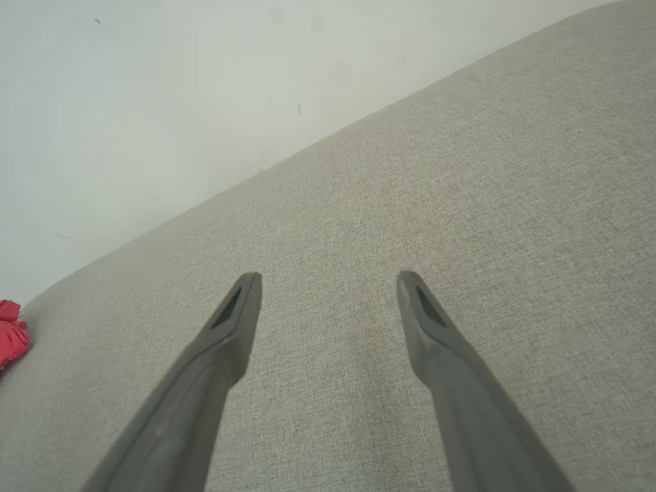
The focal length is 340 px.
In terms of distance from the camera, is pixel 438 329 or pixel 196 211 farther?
pixel 196 211

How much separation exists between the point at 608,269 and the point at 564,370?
58mm

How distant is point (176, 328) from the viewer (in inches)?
11.40

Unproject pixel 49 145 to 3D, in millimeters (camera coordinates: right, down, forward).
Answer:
(-473, -171, 579)

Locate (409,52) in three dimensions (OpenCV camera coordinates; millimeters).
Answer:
(122, -290, 502)

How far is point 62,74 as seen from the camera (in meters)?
0.506

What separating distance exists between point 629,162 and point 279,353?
247mm

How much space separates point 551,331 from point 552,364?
0.016 meters

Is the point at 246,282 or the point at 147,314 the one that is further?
the point at 147,314

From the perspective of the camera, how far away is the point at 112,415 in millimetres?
263

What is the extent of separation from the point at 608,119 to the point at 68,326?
1.823 ft

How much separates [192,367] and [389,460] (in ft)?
0.432

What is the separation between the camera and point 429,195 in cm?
25.2

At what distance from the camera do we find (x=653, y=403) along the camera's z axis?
0.424ft

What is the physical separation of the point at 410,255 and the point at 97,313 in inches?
13.74

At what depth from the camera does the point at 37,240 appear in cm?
71.8

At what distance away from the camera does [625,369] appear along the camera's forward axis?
0.459ft

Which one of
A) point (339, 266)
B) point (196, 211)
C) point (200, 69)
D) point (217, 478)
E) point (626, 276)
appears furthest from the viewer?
point (200, 69)

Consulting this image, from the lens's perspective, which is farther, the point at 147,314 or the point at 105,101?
the point at 105,101

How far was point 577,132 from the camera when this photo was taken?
0.750 ft

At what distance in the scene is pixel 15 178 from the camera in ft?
2.035

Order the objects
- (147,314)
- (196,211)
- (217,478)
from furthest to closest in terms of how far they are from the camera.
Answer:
(196,211) → (147,314) → (217,478)

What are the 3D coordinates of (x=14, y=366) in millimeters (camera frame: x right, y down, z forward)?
(-376, 145, 407)
